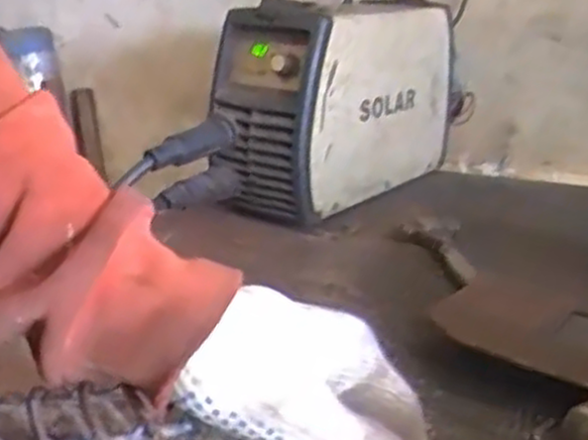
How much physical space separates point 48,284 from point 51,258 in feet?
0.059

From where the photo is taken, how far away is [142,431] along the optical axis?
0.310 metres

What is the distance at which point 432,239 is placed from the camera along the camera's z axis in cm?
74.3

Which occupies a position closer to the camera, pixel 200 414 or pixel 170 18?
pixel 200 414

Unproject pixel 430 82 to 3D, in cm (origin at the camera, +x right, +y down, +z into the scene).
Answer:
(16.4, -16.5, 91.9)

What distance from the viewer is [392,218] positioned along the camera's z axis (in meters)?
0.795

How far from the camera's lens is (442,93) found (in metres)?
0.949

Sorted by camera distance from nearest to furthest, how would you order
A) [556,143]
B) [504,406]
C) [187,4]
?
[504,406] < [556,143] < [187,4]

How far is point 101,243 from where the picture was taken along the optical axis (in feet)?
0.997

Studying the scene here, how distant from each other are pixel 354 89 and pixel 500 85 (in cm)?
30.1

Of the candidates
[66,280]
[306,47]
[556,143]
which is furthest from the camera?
[556,143]

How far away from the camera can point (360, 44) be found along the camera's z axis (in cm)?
79.3

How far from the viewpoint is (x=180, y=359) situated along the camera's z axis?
0.309m

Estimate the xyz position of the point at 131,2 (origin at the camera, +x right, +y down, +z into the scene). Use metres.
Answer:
(-0.239, -0.321, 1.145)

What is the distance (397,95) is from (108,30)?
51.8cm

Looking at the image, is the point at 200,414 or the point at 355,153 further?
the point at 355,153

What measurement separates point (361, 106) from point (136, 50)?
499 millimetres

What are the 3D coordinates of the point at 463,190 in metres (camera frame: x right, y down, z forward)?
(0.212, -0.036, 0.956)

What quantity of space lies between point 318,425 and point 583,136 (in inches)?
30.91

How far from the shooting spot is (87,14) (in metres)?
1.173

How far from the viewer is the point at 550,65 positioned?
0.977m

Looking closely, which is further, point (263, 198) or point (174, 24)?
point (174, 24)

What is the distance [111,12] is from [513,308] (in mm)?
813
